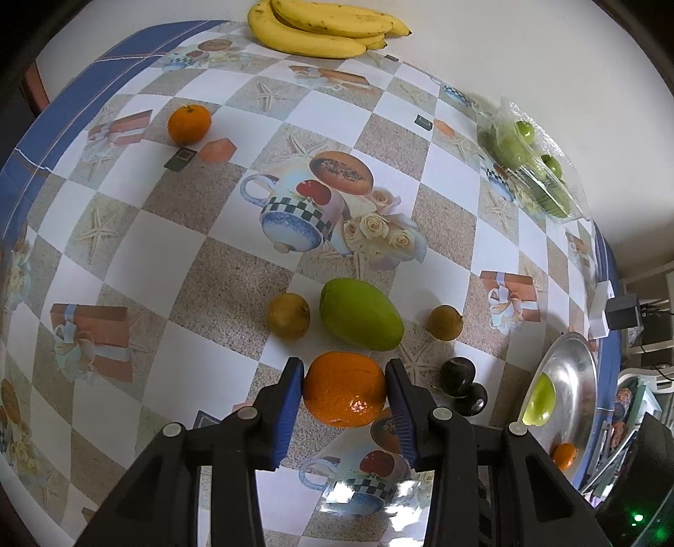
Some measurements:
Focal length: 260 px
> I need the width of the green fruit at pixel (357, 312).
roughly 3.5 cm
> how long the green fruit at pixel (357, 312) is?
roughly 5.2 cm
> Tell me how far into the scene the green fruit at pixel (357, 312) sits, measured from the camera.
roughly 14.0 cm
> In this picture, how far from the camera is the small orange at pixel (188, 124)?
roughly 14.2 cm
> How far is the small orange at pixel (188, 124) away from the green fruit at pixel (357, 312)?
roughly 19.1 cm
